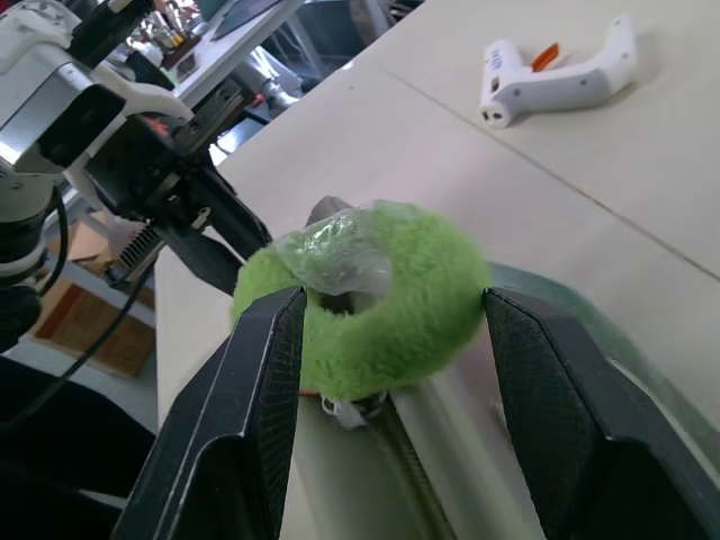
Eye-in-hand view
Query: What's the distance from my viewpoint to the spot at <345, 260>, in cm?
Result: Approx. 11.7 centimetres.
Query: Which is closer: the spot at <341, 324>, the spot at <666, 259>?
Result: The spot at <341, 324>.
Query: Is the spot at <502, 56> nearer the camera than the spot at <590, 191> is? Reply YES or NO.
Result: NO.
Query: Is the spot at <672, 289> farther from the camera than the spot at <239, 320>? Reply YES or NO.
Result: YES.
